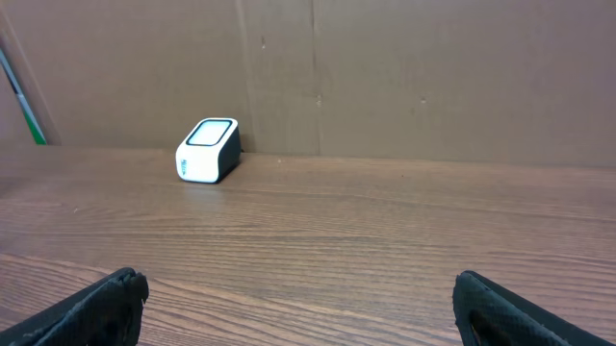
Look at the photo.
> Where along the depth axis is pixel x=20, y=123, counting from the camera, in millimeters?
880mm
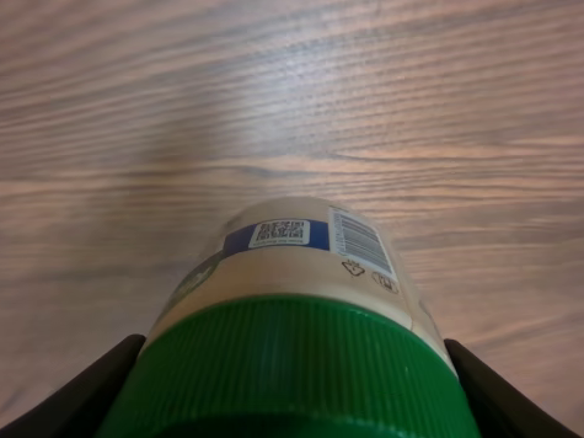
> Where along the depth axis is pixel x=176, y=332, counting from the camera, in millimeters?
70mm
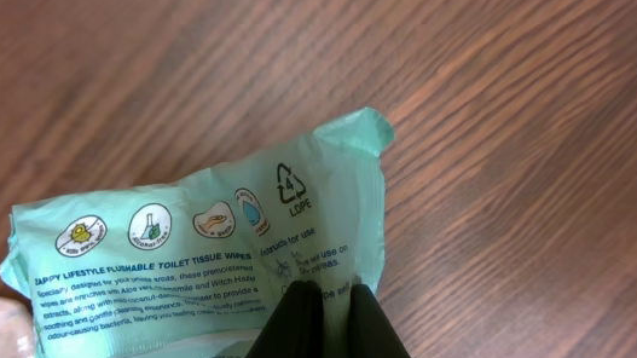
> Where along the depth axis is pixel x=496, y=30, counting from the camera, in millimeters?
204mm
